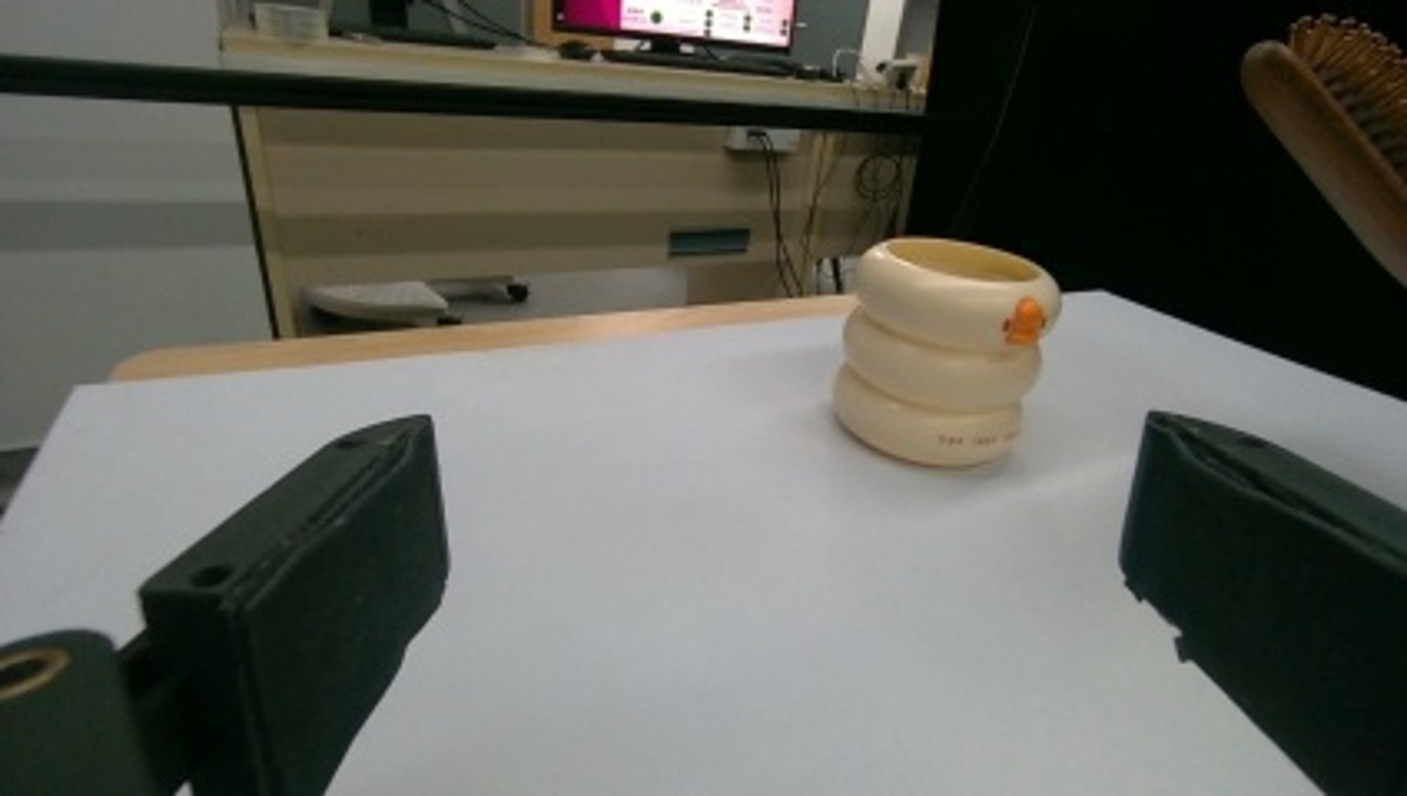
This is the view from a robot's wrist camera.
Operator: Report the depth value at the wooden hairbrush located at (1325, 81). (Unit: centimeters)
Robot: 29.1 centimeters
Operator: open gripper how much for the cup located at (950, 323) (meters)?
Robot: 0.096 meters
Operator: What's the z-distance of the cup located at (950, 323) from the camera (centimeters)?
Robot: 33.2 centimeters
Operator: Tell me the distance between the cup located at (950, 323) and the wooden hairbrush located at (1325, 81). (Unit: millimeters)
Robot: 173 millimeters
